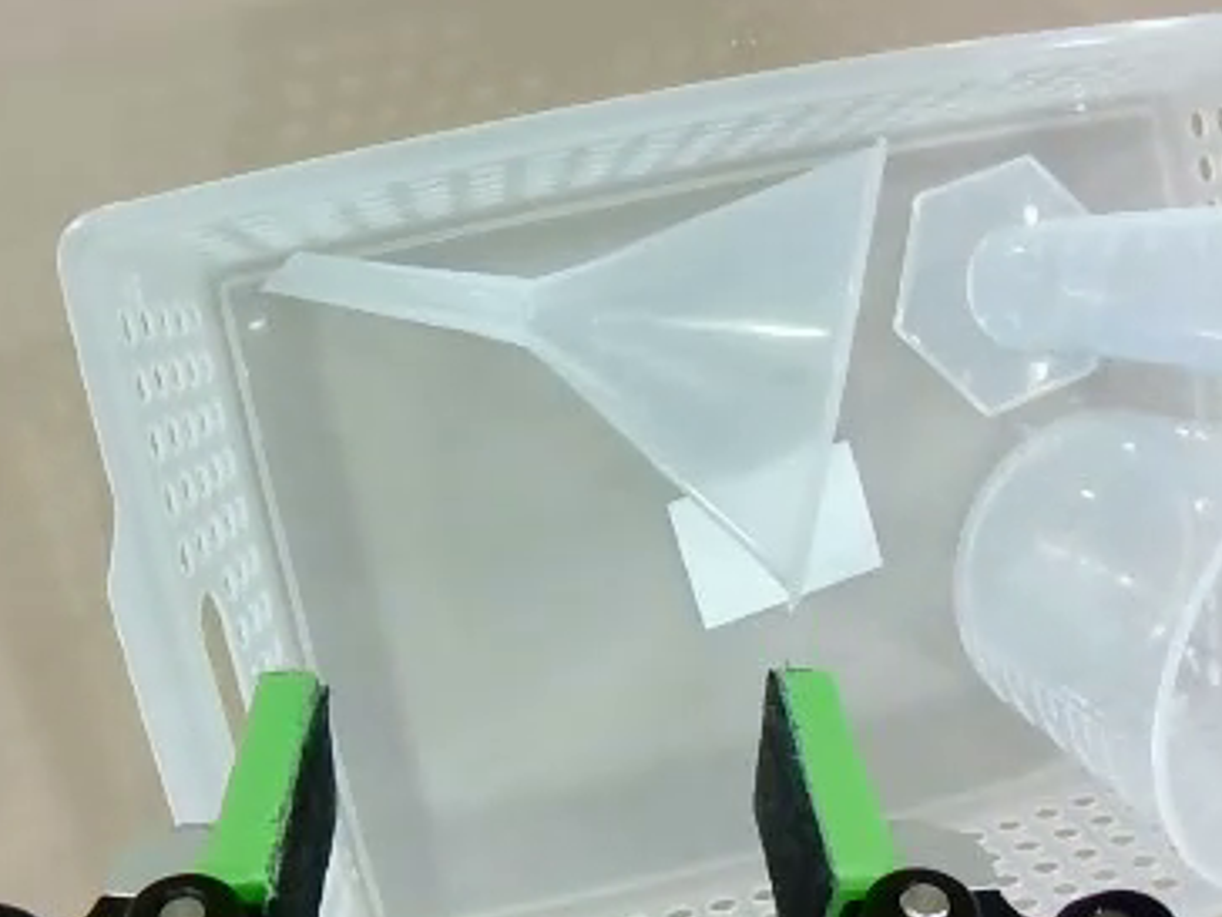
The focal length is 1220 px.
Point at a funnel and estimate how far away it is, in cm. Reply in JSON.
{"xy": [703, 334], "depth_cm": 29.5}
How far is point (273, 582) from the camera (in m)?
0.296
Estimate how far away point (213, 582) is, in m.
0.253
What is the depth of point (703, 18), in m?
0.287
